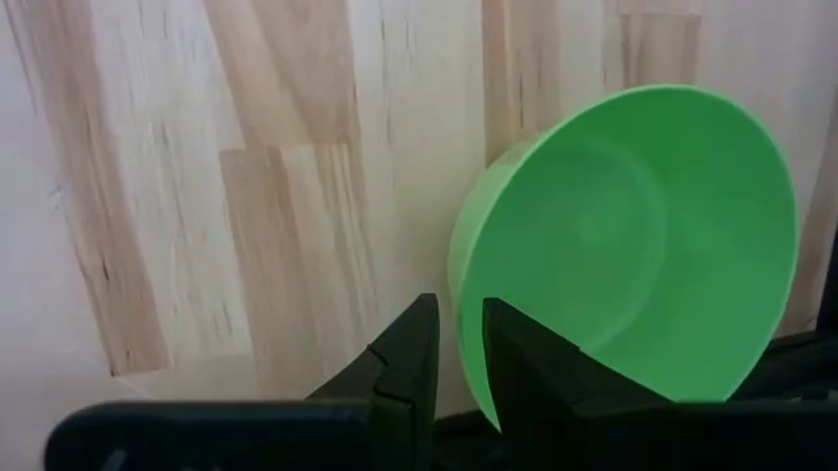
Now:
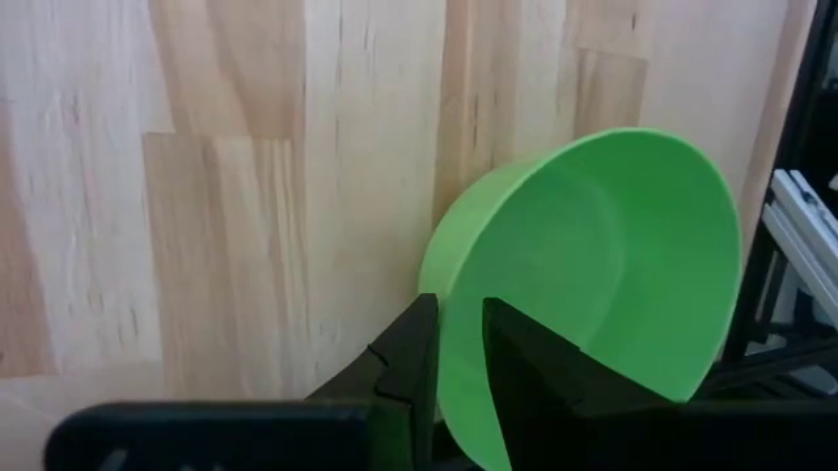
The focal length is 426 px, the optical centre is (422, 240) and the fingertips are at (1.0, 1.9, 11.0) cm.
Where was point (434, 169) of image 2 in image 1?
[483, 151]
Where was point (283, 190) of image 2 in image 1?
[344, 188]
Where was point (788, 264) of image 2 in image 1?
out of view
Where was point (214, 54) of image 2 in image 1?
[273, 71]
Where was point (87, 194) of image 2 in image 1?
[179, 208]
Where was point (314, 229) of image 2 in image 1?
[375, 220]
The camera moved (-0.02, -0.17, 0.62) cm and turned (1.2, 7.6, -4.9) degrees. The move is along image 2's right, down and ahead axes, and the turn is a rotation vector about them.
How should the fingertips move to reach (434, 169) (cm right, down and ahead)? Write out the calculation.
Match in image 1: (483, 151)
Lens distortion: small
Without the rotation = (483, 151) rotated by (-1.2, -7.6, 4.9) degrees = (433, 164)
Disparity in y = 164 - 169 = -5 px, too small to triangulate
Depth by eye ≈ 14.9 cm
Right of the camera = (x - centre x) · depth / focal length = (434 - 422) · 14.9 / 426 = 0.4 cm
Down from the camera = (y - centre y) · depth / focal length = (169 - 240) · 14.9 / 426 = -2.5 cm
Offset = (right, down, depth) - fingertips = (0.4, -2.5, 14.9) - (1.0, 1.9, 11.0) = (-0.6, -4.4, 3.9) cm
Between the fingers? no
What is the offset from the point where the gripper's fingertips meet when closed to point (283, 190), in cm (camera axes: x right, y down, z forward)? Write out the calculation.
Match in image 1: (344, 188)
Lens distortion: small
Without the rotation = (344, 188) rotated by (-1.2, -7.6, 4.9) degrees = (289, 186)
Disparity in x = 289 - 283 = 6 px, too small to triangulate
Depth by eye ≈ 13.2 cm
Right of the camera = (x - centre x) · depth / focal length = (283 - 422) · 13.2 / 426 = -4.3 cm
Down from the camera = (y - centre y) · depth / focal length = (190 - 240) · 13.2 / 426 = -1.5 cm
Offset = (right, down, depth) - fingertips = (-4.3, -1.5, 13.2) - (1.0, 1.9, 11.0) = (-5.3, -3.4, 2.2) cm
Between the fingers? no
